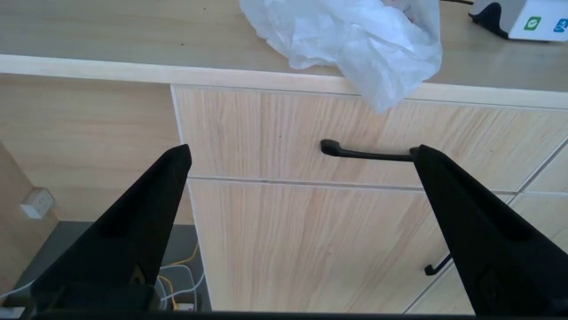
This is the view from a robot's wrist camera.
[INFO] depth at point (79, 259): 2.8 inches
[INFO] depth at point (288, 13): 10.0 inches
[INFO] depth at point (394, 162): 14.8 inches
[INFO] depth at point (78, 281): 2.6 inches
